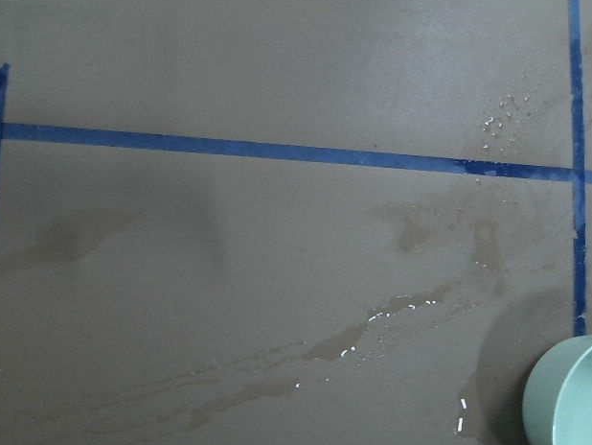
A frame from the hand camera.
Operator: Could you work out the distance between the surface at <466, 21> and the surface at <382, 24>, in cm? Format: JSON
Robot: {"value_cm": 6.5}
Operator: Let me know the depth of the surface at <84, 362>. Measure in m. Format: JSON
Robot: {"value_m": 0.266}
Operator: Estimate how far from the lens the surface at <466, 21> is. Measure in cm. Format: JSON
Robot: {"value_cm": 32.4}
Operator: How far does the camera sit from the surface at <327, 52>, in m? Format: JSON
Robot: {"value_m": 0.305}
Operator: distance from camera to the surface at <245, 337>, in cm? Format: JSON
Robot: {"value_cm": 28.2}
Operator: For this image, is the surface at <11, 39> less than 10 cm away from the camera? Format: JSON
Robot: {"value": false}
